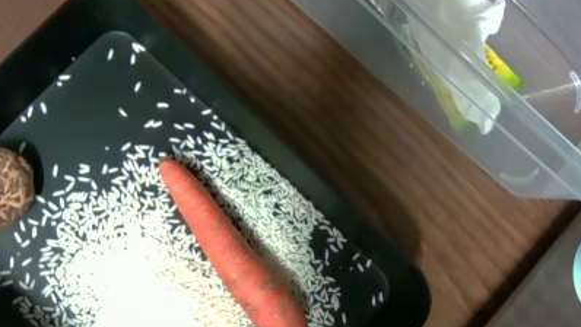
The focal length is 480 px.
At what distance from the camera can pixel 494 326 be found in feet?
1.08

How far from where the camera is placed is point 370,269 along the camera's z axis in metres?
0.32

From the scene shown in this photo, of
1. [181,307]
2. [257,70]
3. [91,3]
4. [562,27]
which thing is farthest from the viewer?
[562,27]

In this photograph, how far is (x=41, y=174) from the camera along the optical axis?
278 mm

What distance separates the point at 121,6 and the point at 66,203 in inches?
4.68

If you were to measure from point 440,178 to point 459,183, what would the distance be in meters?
0.01

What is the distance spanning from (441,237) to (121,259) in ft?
0.70

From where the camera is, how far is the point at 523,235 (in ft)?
1.13

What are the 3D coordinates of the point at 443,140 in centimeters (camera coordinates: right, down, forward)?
(10.7, -1.6, 33.8)

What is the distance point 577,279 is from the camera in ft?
1.14

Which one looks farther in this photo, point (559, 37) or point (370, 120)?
point (559, 37)

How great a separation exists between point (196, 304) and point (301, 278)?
0.07 m

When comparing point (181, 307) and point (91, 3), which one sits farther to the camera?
point (181, 307)

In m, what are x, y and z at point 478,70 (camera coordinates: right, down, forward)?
(0.093, -0.046, 0.240)

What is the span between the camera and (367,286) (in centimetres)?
31.4

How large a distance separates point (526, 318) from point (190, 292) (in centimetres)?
23.9

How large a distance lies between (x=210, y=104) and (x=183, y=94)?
1.8cm

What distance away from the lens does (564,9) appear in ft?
1.10

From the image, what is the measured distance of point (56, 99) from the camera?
283 mm

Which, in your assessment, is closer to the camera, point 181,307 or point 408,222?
point 181,307

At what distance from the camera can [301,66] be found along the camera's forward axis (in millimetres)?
321

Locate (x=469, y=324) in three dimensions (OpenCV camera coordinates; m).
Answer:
(0.127, 0.115, 0.330)

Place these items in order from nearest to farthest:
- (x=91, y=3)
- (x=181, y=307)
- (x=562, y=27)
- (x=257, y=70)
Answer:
(x=91, y=3), (x=181, y=307), (x=257, y=70), (x=562, y=27)
